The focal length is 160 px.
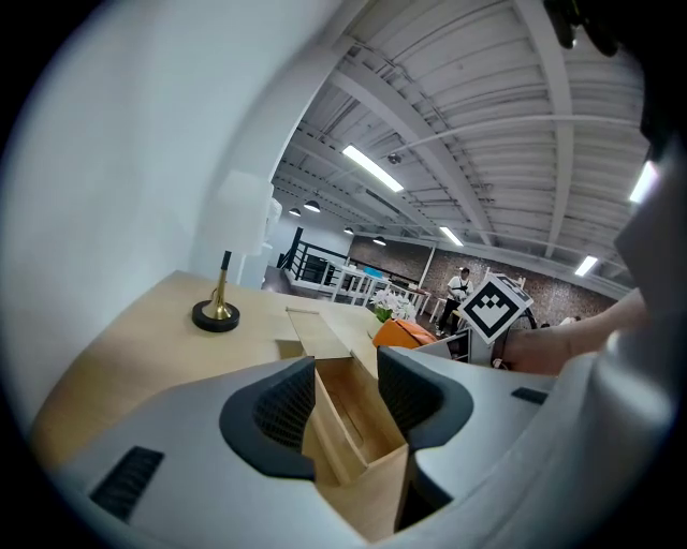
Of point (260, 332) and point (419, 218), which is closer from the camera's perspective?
point (260, 332)

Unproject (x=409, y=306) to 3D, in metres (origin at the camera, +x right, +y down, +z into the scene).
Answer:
(0.255, 0.128, 0.609)

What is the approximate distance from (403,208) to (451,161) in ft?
6.079

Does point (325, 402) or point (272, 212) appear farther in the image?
point (272, 212)

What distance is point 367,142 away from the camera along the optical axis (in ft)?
6.861

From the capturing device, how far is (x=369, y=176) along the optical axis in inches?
117.89

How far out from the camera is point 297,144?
234.5cm

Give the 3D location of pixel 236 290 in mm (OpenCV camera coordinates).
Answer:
(-428, 64, 570)

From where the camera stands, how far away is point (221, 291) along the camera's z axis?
35.5cm

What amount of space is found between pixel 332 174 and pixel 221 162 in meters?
3.512

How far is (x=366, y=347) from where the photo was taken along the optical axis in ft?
1.741

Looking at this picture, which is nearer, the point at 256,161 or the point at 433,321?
the point at 256,161

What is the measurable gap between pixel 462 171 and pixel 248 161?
2.798m

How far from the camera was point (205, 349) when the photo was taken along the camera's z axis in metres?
0.261

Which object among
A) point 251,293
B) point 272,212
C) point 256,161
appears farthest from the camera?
point 272,212

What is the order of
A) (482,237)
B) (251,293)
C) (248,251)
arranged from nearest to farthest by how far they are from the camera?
(248,251) → (251,293) → (482,237)

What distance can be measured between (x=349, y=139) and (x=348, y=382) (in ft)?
9.939

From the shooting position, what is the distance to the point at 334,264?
10.660ft

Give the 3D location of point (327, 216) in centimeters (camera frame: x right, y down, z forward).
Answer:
(-51.7, -176.4, 474.6)

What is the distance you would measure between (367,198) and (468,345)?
4.466m

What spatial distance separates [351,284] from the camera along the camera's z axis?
3906 millimetres

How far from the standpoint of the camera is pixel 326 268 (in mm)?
3493

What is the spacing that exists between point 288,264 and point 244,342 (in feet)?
12.271
